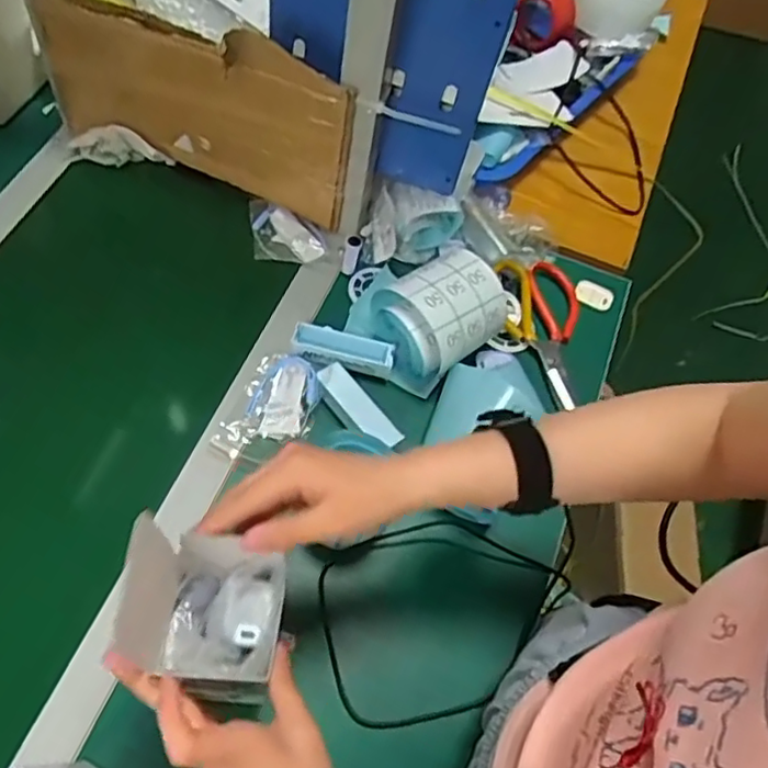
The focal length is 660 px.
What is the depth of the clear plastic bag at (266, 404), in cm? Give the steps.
Endpoints: (302, 357), (235, 460)
Real span ≈ 11.7 cm
Apparent span = sqrt((302 - 235)^2 + (460 - 357)^2) = 123 px
Distance = focal length * real span / apparent span = 660 * 11.7 / 123 = 62.8 cm
